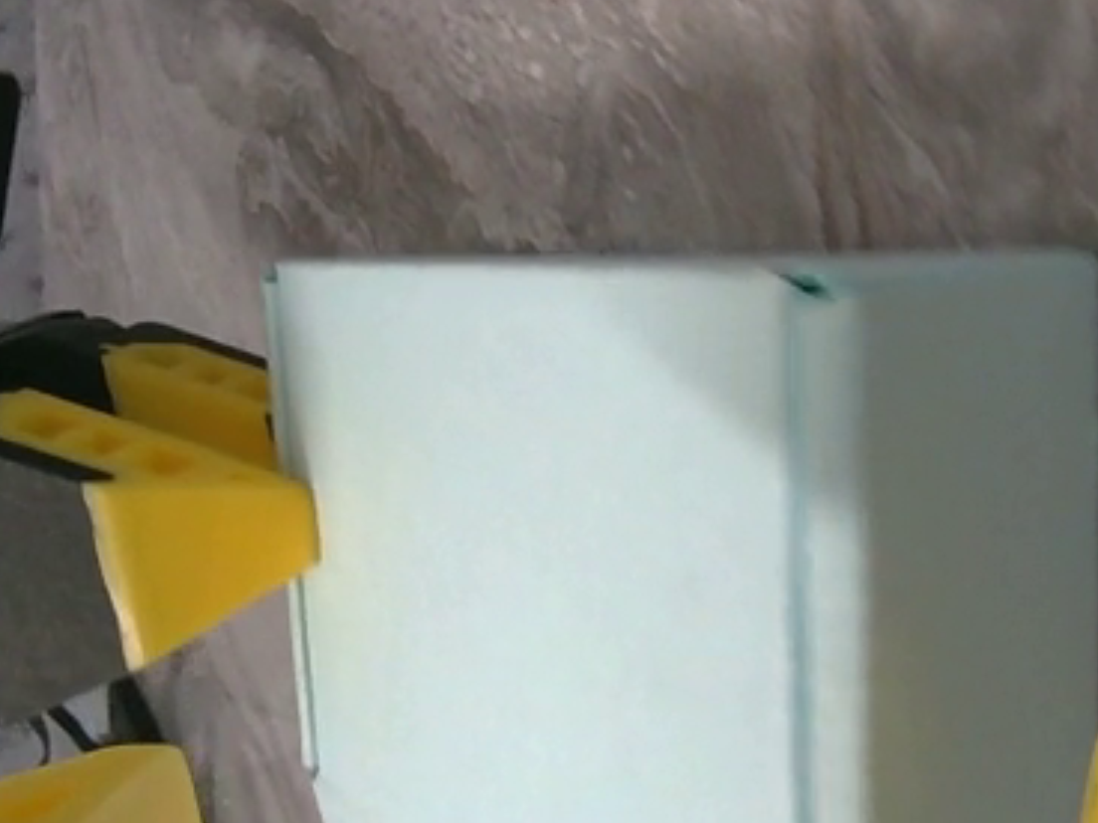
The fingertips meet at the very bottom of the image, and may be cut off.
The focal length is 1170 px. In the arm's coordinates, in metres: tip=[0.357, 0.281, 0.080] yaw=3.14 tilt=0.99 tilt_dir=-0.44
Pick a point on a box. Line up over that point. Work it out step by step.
Box: pixel (654, 648)
Spot straight below the gripper: (875, 705)
Offset right in the image ≈ -0.027 m
Offset up in the image ≈ 0.000 m
Image right, in the arm's axes = (cos(yaw), sin(yaw)) = (cos(3.14), sin(3.14)) = (-1.000, 0.002)
Image up, in the arm's axes = (-sin(yaw), cos(yaw)) = (-0.002, -1.000)
Move = offset right · image right + offset up · image up = -0.027 · (-1.000, 0.002) + 0.000 · (-0.002, -1.000) = (0.027, 0.000) m
Target = tip + move = (0.357, 0.281) + (0.027, 0.000) = (0.384, 0.281) m
Distance to move = √(0.027² + 0.000²) = 0.027 m
Lined up already (within 0.02 m)? 0.027 ≥ 0.02, so no
